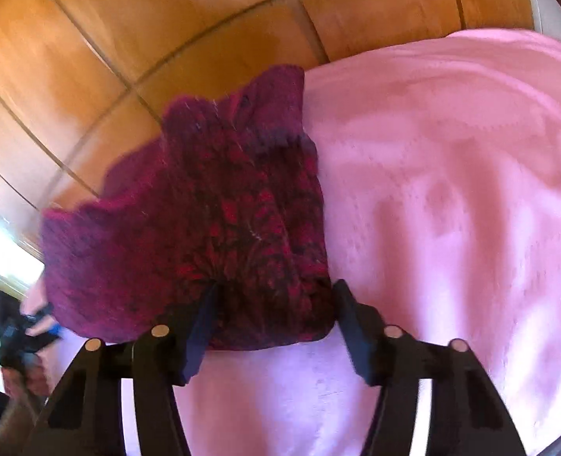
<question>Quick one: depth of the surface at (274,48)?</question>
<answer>38.0 centimetres.</answer>
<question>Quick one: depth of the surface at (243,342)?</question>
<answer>11.4 centimetres.</answer>
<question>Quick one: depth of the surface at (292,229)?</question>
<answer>14.0 centimetres.</answer>
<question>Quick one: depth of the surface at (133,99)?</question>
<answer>42.9 centimetres.</answer>
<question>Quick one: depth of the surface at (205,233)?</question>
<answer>14.0 centimetres.</answer>
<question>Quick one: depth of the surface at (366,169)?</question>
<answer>16.3 centimetres.</answer>
